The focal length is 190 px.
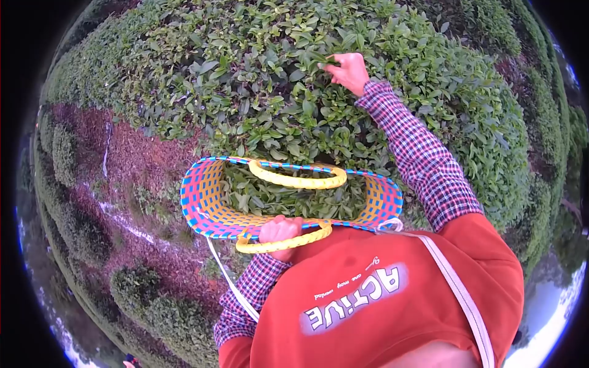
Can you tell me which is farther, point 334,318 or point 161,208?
point 161,208

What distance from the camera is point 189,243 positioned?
135.5 centimetres

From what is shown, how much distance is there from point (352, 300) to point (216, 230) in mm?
331

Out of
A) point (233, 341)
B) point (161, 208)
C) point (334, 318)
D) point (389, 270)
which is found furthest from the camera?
point (161, 208)

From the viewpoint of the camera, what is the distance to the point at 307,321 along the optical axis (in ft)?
0.573

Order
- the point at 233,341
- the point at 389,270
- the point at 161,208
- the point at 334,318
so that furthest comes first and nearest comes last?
the point at 161,208 > the point at 233,341 > the point at 389,270 > the point at 334,318

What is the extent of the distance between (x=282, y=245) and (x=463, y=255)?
22.6 centimetres

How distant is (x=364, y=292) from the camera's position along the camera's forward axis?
177mm

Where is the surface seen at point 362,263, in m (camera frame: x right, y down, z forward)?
(0.072, 0.094, 0.227)

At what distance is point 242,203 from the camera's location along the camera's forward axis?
0.494 meters

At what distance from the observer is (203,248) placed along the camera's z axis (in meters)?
1.480

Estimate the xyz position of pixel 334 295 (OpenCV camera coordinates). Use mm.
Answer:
(33, 125, 201)

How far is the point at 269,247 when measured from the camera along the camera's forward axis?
0.235 metres

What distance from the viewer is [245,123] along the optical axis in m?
0.420

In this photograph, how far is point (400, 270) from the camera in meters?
0.188

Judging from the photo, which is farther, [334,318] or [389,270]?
[389,270]

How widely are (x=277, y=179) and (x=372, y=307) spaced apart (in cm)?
18.8

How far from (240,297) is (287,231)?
0.525 ft

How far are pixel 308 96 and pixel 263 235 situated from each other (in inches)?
11.75

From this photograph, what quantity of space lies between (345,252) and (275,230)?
0.140 metres

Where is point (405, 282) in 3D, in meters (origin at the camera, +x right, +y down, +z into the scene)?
(0.111, 0.103, 0.174)

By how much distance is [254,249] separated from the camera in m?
0.239
